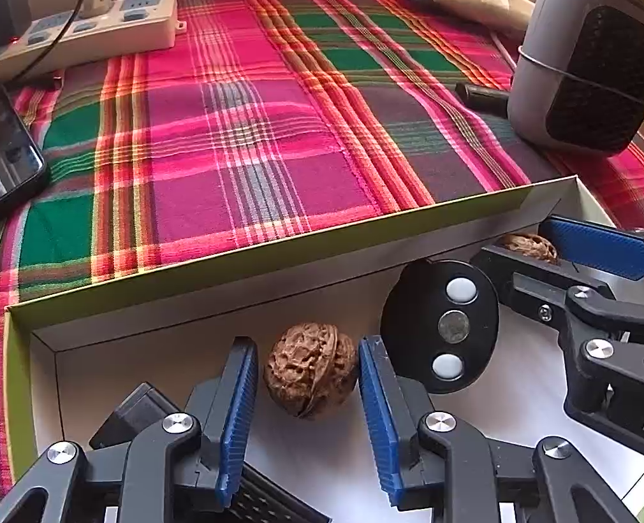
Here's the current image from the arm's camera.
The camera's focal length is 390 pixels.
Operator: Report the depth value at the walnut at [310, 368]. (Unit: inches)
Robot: It's 4.3 inches away.
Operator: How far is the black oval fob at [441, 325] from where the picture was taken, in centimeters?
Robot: 12.5 centimeters from the camera.
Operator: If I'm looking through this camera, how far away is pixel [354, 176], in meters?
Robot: I'd say 0.191 meters.
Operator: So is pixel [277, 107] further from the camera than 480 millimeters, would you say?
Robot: No
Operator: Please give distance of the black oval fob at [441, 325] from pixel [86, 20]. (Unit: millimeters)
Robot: They're about 326 millimeters apart.
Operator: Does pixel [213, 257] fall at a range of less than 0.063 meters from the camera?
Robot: No
